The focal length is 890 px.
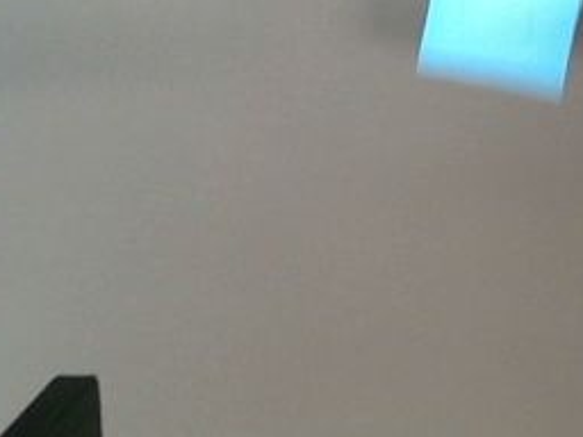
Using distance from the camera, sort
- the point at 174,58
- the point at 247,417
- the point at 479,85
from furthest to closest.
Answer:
1. the point at 247,417
2. the point at 174,58
3. the point at 479,85

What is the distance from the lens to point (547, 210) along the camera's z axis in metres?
0.434

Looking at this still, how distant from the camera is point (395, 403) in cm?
51.9

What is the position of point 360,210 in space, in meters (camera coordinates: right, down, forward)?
(0.037, -0.005, 0.463)

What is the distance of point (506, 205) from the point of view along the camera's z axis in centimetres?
43.9

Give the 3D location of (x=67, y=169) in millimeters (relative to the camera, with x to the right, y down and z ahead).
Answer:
(-120, -28, 499)

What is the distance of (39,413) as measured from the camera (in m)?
0.146

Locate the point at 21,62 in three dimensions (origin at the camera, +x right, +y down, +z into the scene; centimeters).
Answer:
(-13.8, -8.2, 47.3)

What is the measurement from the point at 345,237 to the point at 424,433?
0.134 m

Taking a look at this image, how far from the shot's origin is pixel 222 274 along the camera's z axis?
506 mm

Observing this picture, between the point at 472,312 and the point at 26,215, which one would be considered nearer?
the point at 472,312

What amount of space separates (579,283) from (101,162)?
261 millimetres

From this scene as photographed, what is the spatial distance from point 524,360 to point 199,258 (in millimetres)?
187

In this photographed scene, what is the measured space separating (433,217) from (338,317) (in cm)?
8.5

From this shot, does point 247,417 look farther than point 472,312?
Yes

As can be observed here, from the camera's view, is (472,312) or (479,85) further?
(472,312)

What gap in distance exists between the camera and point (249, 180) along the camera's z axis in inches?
18.58

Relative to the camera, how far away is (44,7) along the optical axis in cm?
45.4

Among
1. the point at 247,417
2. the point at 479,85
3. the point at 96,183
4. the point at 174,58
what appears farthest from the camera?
the point at 247,417

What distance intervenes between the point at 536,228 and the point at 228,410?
0.222 meters

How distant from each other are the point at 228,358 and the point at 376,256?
11.7 cm

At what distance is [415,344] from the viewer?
0.495 m

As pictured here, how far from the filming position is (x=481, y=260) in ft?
1.504
